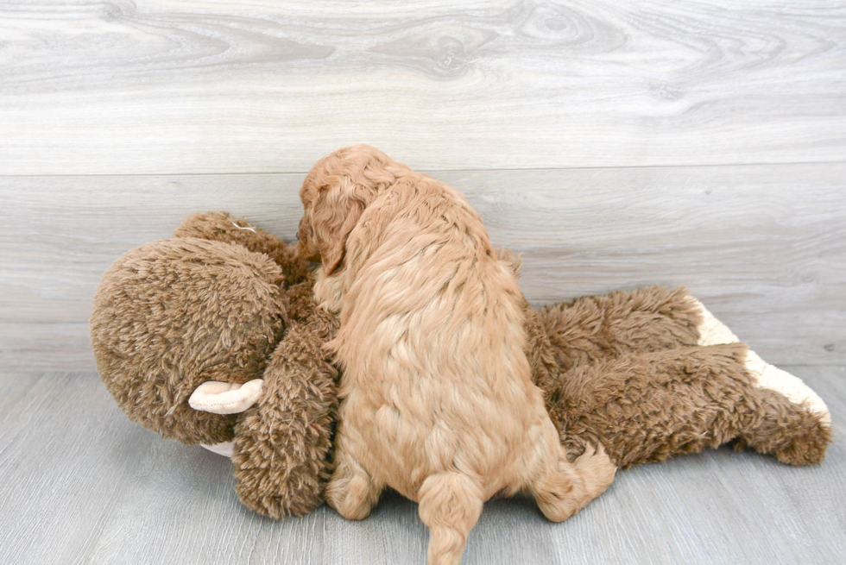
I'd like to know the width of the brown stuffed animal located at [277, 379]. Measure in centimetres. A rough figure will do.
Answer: 26
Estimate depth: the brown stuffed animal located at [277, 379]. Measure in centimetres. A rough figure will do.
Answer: 63
